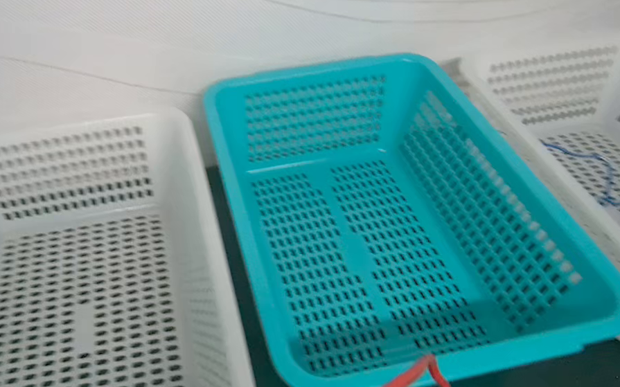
### Please tell me the depth of the spot at pixel (351, 232) as seen from the camera.
52.0 cm

### Guess how far the spot at pixel (132, 253) is from the lens.
46.6 cm

### What depth does the camera see the spot at pixel (361, 208) at?
54.7 cm

### Is it the case that the spot at pixel (10, 12) is closer to the camera than the spot at pixel (515, 15)?
yes

### The spot at pixel (582, 88) or the spot at pixel (372, 376), farther from camera?
the spot at pixel (582, 88)

